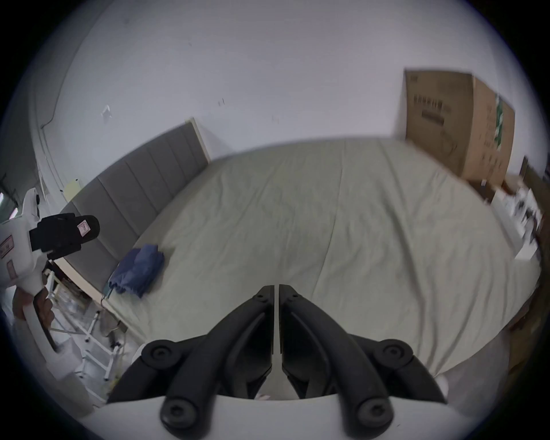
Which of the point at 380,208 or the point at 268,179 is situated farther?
the point at 268,179

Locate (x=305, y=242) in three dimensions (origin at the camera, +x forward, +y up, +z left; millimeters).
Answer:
(418, -58, -81)

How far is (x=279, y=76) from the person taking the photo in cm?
73.5

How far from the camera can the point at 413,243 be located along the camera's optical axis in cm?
32.1

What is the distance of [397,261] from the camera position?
30.3 cm

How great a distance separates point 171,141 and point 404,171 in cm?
129.1

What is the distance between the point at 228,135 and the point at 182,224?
29.73 inches

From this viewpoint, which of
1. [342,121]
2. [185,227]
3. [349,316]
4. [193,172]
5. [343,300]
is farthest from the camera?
[193,172]

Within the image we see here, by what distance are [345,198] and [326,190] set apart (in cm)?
8.8

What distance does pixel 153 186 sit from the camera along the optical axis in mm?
684

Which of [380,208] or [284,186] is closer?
[380,208]

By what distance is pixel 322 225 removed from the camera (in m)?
0.451

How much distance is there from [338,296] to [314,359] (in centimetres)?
27.4

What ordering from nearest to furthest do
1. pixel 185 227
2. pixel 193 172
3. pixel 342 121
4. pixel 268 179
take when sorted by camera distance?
1. pixel 185 227
2. pixel 268 179
3. pixel 342 121
4. pixel 193 172

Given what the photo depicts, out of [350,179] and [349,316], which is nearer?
[349,316]

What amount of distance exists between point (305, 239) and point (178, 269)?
387 millimetres

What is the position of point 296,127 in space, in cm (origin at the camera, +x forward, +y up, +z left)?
(94.4, 60.8, -14.3)

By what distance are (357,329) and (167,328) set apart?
41.6cm

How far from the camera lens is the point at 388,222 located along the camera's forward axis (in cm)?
39.6

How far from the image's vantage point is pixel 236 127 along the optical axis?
998 mm

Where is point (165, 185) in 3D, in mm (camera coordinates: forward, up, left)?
(766, 195, 611)

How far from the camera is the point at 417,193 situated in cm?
46.0

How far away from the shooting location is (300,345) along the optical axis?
67 millimetres
